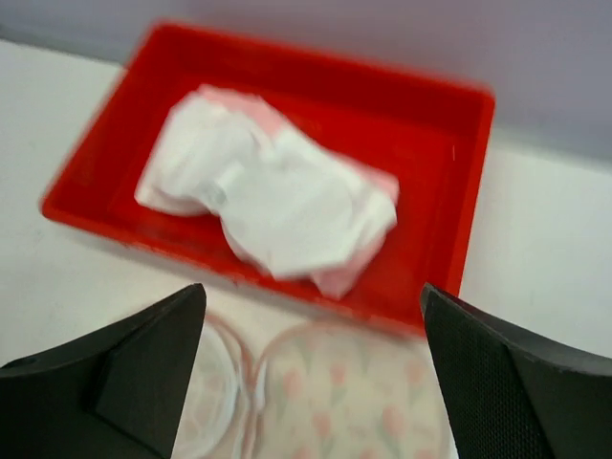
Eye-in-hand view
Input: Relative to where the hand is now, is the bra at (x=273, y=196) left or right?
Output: Left, judging by the image.
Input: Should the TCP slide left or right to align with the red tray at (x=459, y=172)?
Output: The red tray at (x=459, y=172)? right.
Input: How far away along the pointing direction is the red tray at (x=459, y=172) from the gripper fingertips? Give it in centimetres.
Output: The red tray at (x=459, y=172): 23.7 cm.
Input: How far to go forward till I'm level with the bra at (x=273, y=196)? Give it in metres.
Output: 0.192 m or so.
